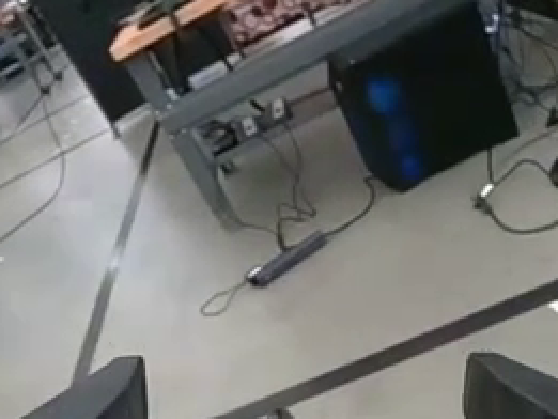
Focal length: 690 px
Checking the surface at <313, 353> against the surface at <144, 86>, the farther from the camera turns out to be the surface at <144, 86>.
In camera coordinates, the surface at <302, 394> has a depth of 173 centimeters.
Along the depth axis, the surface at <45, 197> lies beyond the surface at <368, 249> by 198 centimeters.
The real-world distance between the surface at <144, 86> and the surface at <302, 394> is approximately 131 centimeters.
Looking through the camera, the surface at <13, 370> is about 252 centimeters away.
